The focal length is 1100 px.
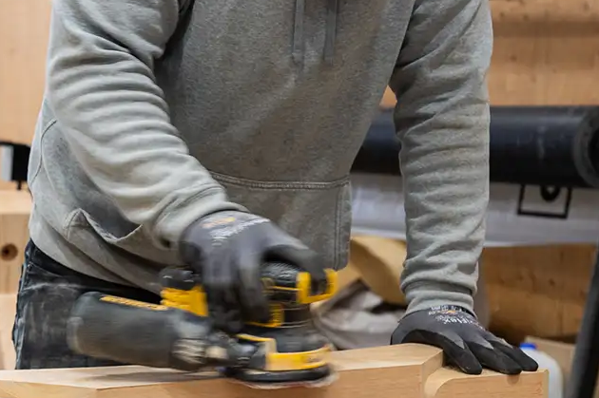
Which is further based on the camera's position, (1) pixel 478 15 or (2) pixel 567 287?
(2) pixel 567 287

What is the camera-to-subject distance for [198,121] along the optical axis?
1205 millimetres

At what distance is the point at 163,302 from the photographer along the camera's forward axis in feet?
3.39

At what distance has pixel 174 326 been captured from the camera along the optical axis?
0.98 meters

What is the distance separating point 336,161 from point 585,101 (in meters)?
2.54

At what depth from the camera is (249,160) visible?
1245mm

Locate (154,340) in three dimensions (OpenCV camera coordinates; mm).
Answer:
(-131, 128, 986)

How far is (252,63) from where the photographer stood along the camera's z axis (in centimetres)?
118

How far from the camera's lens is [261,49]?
1175 mm

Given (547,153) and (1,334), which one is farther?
(547,153)

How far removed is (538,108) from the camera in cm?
298

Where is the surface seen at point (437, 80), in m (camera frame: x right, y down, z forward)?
(0.16, -0.14, 1.29)

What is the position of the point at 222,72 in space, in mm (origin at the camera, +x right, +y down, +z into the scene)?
(-83, -136, 1183)

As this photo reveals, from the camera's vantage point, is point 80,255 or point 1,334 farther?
point 1,334

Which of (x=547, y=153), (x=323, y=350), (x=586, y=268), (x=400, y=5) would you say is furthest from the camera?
(x=586, y=268)

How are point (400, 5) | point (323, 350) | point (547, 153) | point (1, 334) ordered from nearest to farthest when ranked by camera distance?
1. point (323, 350)
2. point (400, 5)
3. point (1, 334)
4. point (547, 153)

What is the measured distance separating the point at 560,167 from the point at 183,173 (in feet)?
6.68

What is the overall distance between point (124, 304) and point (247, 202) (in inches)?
10.9

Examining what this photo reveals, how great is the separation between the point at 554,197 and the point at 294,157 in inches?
94.6

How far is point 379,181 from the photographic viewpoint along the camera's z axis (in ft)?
14.0

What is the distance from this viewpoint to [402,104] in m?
1.32

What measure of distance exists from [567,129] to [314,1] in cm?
179

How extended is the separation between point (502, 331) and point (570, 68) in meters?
0.90
